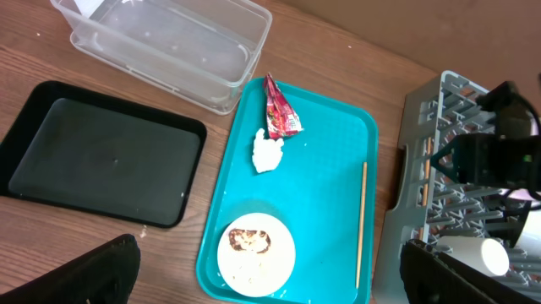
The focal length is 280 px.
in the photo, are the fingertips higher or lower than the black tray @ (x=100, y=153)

The fingertips are lower in the photo.

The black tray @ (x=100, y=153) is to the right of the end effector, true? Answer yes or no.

no

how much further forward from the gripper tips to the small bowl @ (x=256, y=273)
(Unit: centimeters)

Close to 23.6 cm.

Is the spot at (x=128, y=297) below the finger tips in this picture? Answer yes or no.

Yes.

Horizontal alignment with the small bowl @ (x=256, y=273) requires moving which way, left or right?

Left, that's it.

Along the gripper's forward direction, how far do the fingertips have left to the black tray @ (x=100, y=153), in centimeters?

The black tray @ (x=100, y=153) is 32.9 cm ahead.

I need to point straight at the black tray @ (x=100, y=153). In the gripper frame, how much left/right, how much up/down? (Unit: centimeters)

Move 28.0 cm to the left and 12.5 cm down.

